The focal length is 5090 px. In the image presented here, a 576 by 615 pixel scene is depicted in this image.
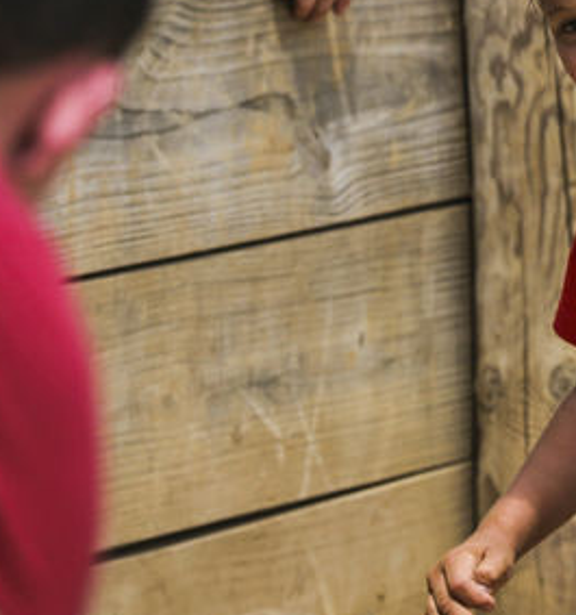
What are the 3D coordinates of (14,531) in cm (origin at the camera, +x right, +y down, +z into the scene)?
(-15, 13, 286)

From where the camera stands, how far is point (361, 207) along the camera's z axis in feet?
31.1

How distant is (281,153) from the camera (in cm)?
908

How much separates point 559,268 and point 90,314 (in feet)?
4.98

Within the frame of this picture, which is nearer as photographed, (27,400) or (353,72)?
(27,400)

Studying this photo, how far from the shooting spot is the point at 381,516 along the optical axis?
976 cm

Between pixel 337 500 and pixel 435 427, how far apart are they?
41 centimetres

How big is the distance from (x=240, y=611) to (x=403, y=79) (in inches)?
42.4

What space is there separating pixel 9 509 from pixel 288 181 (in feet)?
20.6

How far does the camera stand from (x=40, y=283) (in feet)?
9.44

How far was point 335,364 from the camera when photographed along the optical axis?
31.1ft

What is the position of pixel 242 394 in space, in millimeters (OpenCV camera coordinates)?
(-82, 156, 9134)

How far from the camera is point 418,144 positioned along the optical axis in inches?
381

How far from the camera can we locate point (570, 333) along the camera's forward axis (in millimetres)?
8205

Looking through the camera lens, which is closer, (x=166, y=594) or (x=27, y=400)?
(x=27, y=400)

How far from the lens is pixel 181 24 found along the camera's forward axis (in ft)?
28.3

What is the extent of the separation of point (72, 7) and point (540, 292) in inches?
268

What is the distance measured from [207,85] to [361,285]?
0.87m

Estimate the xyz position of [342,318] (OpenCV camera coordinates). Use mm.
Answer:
(101, 20, 9477)

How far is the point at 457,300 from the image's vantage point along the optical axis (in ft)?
32.7
